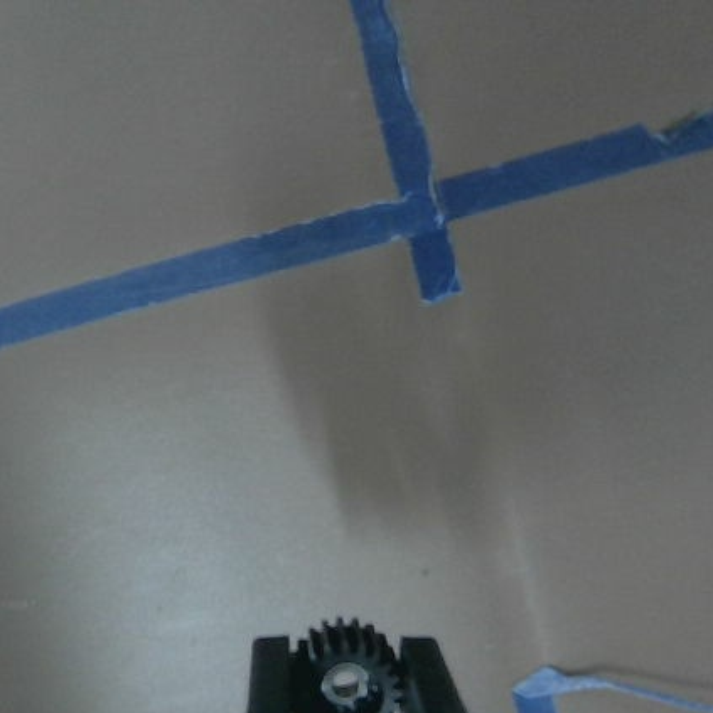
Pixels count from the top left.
in gripper frame, up/down to the small black bearing gear?
up by 1.1 cm

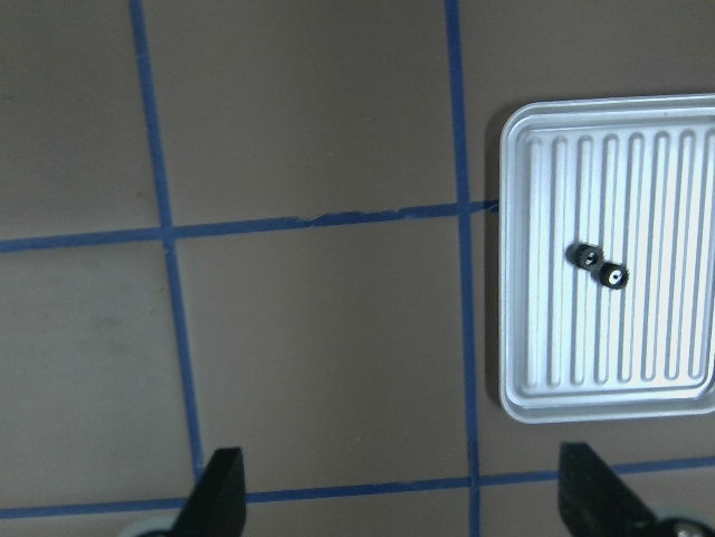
in gripper frame, up/down to the ribbed metal tray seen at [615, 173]?
up by 10.4 cm

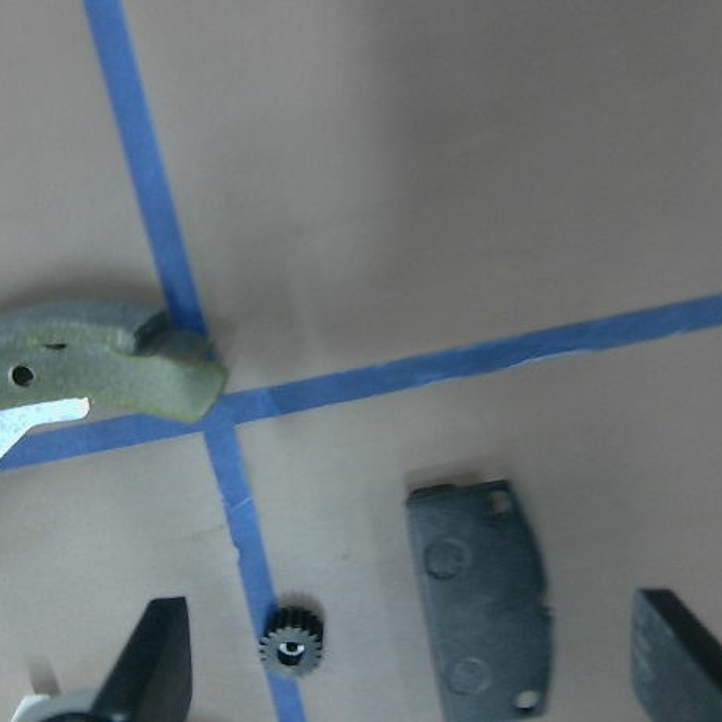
in gripper frame, up/down to the small black bearing gear?
down by 4.3 cm

